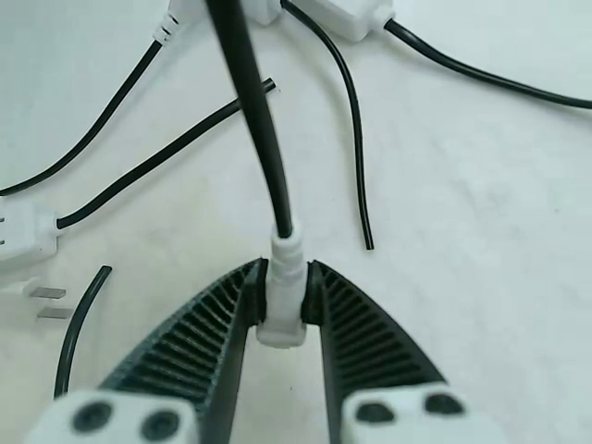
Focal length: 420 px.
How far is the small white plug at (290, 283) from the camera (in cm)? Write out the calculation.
Real size: about 1.2 cm
Edges: (265, 282), (305, 284)
Apparent size = sqrt((305 - 265)^2 + (284 - 282)^2) = 40 px
Depth = focal length * real size / apparent size = 420 * 1.2 / 40 = 12.6 cm
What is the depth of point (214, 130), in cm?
21.4
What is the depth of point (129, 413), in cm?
7.4
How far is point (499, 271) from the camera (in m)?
0.17
